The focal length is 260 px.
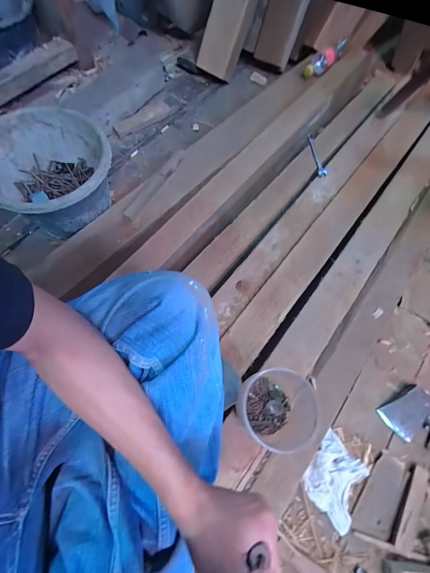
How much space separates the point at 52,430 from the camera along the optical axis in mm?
326

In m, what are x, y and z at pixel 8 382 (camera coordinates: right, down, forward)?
(-0.247, 0.114, 0.312)

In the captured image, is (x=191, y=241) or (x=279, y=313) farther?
(x=191, y=241)

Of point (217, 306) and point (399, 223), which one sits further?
point (399, 223)

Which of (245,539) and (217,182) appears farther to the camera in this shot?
(217,182)

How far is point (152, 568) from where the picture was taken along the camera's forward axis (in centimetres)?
30.6

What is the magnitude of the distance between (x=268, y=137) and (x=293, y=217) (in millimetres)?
265

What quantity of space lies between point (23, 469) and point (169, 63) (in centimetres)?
125.9

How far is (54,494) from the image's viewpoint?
1.105ft

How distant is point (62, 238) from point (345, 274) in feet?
2.419

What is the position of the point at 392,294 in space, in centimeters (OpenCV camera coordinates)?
(37.2, 1.6, 54.8)

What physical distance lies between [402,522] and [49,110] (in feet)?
3.836

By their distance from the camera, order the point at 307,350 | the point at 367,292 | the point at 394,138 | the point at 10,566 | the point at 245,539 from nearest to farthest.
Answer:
the point at 245,539, the point at 10,566, the point at 307,350, the point at 367,292, the point at 394,138

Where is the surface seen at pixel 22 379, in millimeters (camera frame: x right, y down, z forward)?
(-233, 112, 316)

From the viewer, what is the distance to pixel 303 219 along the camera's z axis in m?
0.619

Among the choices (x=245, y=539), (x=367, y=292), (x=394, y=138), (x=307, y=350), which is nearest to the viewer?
(x=245, y=539)

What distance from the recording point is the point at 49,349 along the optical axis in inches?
9.92

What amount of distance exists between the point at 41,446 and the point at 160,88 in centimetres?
103.6

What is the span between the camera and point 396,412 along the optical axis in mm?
562

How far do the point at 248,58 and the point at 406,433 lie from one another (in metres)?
1.228

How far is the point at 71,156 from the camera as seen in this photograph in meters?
0.740

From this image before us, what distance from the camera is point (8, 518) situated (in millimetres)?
287

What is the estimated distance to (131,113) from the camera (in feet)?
3.027
